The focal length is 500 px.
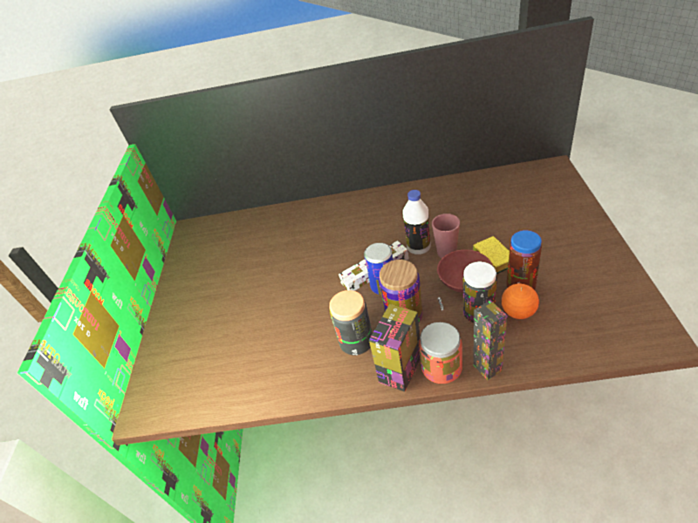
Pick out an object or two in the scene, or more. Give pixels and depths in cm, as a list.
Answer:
- box (489, 339): 92.7 cm
- sponge (494, 253): 123.1 cm
- jar (441, 352): 96.1 cm

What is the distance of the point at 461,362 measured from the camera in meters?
1.01

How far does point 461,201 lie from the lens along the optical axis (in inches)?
56.46

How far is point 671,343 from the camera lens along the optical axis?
1014mm

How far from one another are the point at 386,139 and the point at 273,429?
116.5cm

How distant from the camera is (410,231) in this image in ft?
4.15

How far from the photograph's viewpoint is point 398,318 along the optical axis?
38.52 inches

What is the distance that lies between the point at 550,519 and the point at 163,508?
4.237 ft

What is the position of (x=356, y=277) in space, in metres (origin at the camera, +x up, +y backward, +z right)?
(-0.040, -1.240, 0.019)

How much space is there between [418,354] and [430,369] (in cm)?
6.0

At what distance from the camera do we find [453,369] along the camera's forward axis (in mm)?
999

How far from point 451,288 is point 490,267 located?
0.440 feet

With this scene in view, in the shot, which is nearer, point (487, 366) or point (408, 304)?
point (487, 366)

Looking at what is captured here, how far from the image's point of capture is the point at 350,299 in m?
1.05

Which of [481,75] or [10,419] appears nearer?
[481,75]

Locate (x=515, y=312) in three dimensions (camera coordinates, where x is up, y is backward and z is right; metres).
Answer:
(-0.111, -1.080, 0.361)

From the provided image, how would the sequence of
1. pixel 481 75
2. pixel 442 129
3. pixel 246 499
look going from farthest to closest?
pixel 246 499, pixel 442 129, pixel 481 75

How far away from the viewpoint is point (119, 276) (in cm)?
120.8
